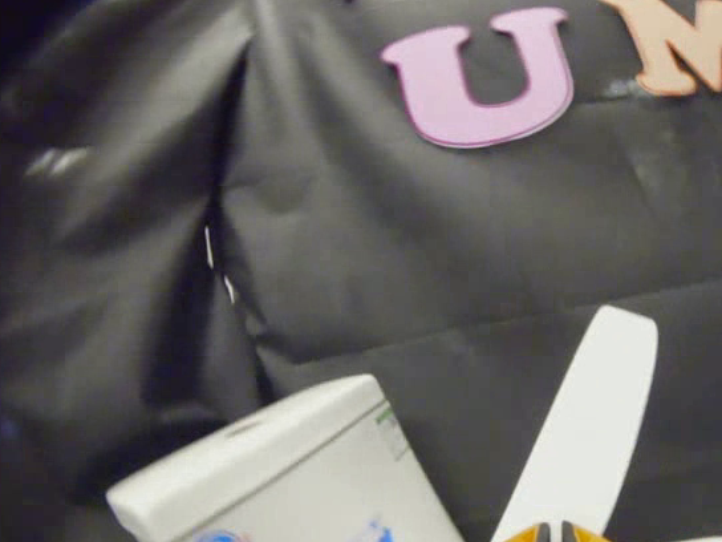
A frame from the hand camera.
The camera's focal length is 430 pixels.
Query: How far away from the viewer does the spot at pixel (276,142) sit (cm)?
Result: It's about 79.8 cm away.
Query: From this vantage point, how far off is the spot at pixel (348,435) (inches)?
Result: Looks like 15.4 in.
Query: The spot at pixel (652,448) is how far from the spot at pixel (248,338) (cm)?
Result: Close to 70.9 cm.
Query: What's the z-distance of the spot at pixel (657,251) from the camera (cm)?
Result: About 55.2 cm from the camera.
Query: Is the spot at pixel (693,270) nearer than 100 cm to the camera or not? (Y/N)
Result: Y
